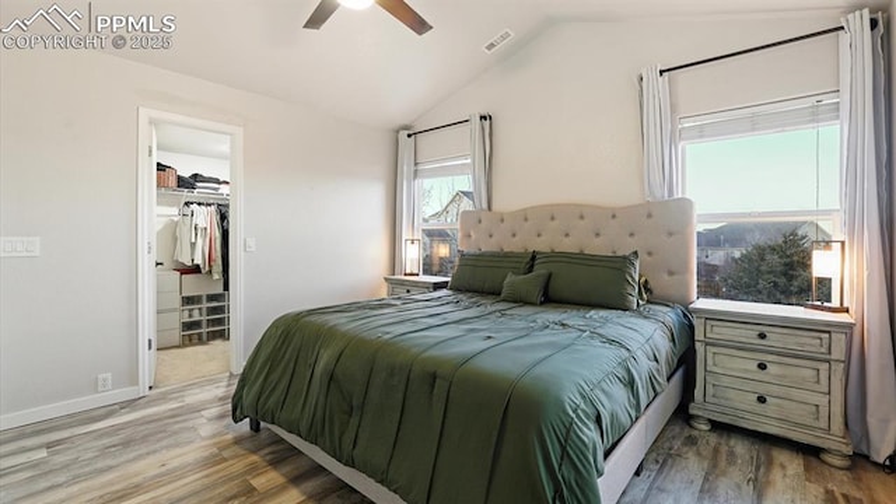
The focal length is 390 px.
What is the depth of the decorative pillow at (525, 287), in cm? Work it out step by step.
Endpoints: (502, 287), (546, 287)
Actual size ≈ 33.0 cm
Size in pixels = 546 - 502 = 44 px
Distance from the camera = focal length * actual size / size in pixels = 390 * 33.0 / 44 = 292.5 cm
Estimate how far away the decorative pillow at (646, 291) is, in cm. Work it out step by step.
Endpoints: (642, 275), (643, 304)
Actual size ≈ 22.0 cm
Size in pixels = sqrt((643 - 642)^2 + (304 - 275)^2) = 29 px
Distance from the camera = focal length * actual size / size in pixels = 390 * 22.0 / 29 = 295.9 cm
